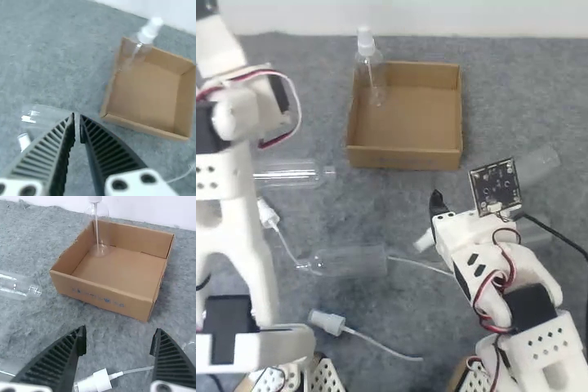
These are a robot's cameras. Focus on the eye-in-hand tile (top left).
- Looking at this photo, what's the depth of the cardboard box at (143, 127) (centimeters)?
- 32.6 cm.
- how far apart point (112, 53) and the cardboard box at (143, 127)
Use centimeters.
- 18.9 cm.
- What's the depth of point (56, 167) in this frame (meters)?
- 0.089 m.
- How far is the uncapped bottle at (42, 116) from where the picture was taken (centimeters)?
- 32.8 cm.
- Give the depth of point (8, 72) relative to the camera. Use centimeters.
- 36.0 cm.
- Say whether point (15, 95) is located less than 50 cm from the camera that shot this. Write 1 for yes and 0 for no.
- 1
